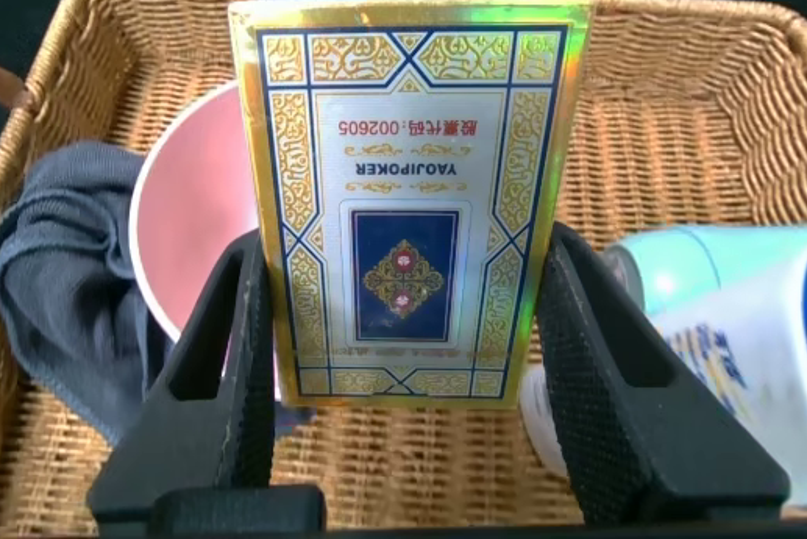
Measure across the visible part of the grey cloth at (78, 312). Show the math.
True size ≈ 13.1 cm
Edge pixels: (52, 153), (97, 429)
Apparent size = √((97 − 52)² + (429 − 153)²) = 280 px
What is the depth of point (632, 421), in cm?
6.8
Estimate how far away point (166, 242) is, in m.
0.205
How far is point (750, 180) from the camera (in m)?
0.285
